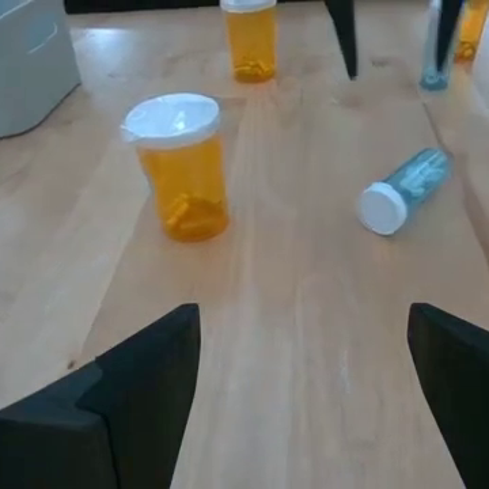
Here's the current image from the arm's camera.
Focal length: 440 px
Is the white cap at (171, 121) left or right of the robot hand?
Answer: My answer: left.
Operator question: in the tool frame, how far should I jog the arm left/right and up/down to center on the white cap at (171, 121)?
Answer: Move 0.055 m left and 0.041 m up.
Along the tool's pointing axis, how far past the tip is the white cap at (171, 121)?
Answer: 0.115 m forward.
